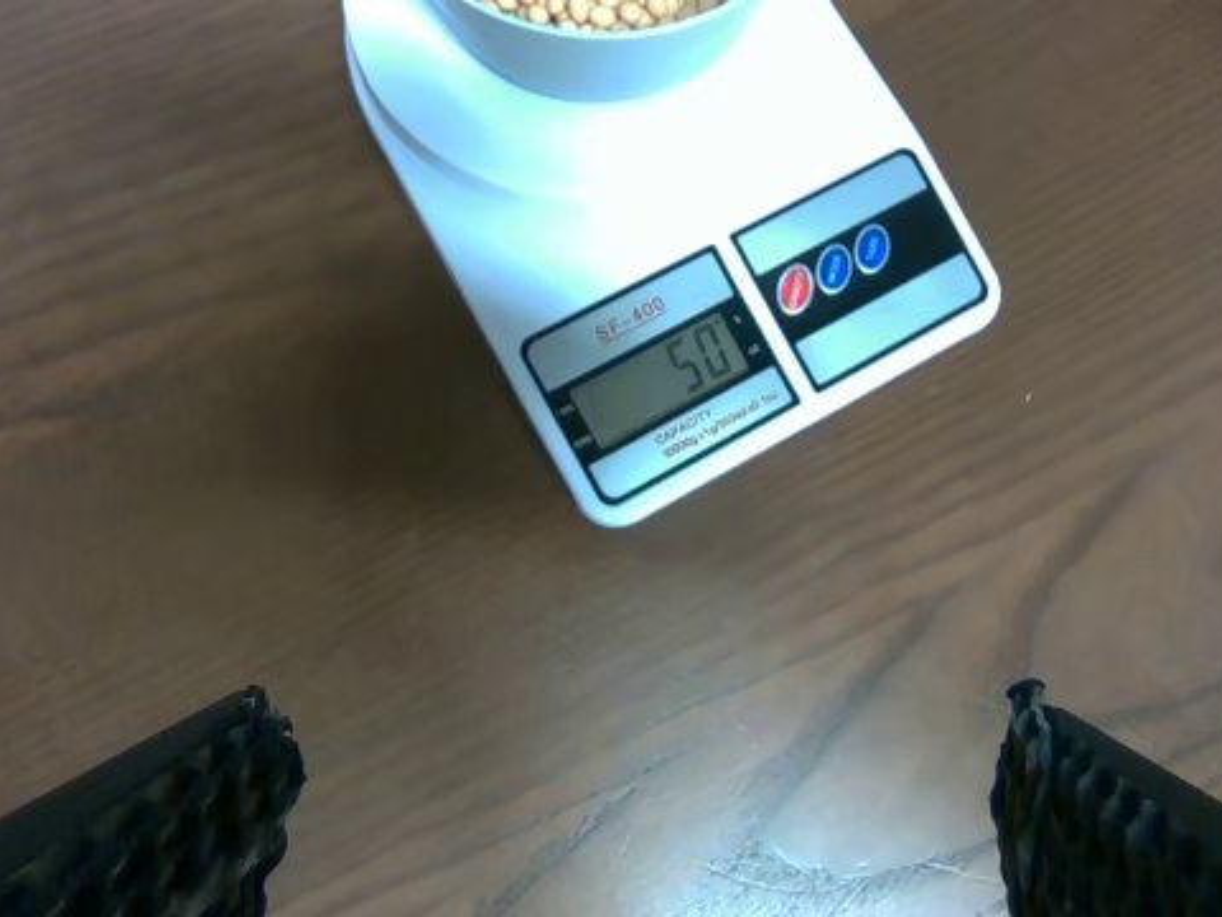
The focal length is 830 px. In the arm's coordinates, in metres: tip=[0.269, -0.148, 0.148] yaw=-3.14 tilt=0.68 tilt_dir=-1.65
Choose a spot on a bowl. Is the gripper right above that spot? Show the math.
Bowl: at (571, 64)
Going straight down, the gripper lands at: (610, 688)
Gap right in the image ≈ -0.016 m
Gap up in the image ≈ 0.154 m
Image right, in the arm's axes = (cos(yaw), sin(yaw)) = (cos(-3.14), sin(-3.14)) = (-1.000, -0.002)
Image up, in the arm's axes = (-sin(yaw), cos(yaw)) = (0.002, -1.000)
Move = gap right × image right + gap up × image up = -0.016 × (-1.000, -0.002) + 0.154 × (0.002, -1.000) = (0.016, -0.154) m
Goal = tip + move = (0.269, -0.148) + (0.016, -0.154) = (0.285, -0.302) m
Length of the move = √(0.016² + (-0.154)²) = 0.155 m
Lined up (within 0.02 m)? 0.155 ≥ 0.02, so no
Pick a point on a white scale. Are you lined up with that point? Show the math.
White scale: at (706, 240)
Going straight down, the gripper lands at: (610, 688)
Gap right in the image ≈ 0.025 m
Gap up in the image ≈ 0.133 m
Image right, in the arm's axes = (cos(yaw), sin(yaw)) = (cos(-3.14), sin(-3.14)) = (-1.000, -0.002)
Image up, in the arm's axes = (-sin(yaw), cos(yaw)) = (0.002, -1.000)
Move = gap right × image right + gap up × image up = 0.025 × (-1.000, -0.002) + 0.133 × (0.002, -1.000) = (-0.025, -0.133) m
Goal = tip + move = (0.269, -0.148) + (-0.025, -0.133) = (0.244, -0.281) m
Length of the move = √((-0.025)² + (-0.133)²) = 0.135 m
Lined up (within 0.02 m)? 0.135 ≥ 0.02, so no
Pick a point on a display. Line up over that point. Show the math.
Display: at (688, 365)
Going straight down, the gripper lands at: (610, 688)
Gap right in the image ≈ 0.020 m
Gap up in the image ≈ 0.095 m
Image right, in the arm's axes = (cos(yaw), sin(yaw)) = (cos(-3.14), sin(-3.14)) = (-1.000, -0.002)
Image up, in the arm's axes = (-sin(yaw), cos(yaw)) = (0.002, -1.000)
Move = gap right × image right + gap up × image up = 0.020 × (-1.000, -0.002) + 0.095 × (0.002, -1.000) = (-0.020, -0.095) m
Goal = tip + move = (0.269, -0.148) + (-0.020, -0.095) = (0.249, -0.243) m
Length of the move = √((-0.020)² + (-0.095)²) = 0.097 m
Lined up to begin with (within 0.02 m)? 0.097 ≥ 0.02, so no
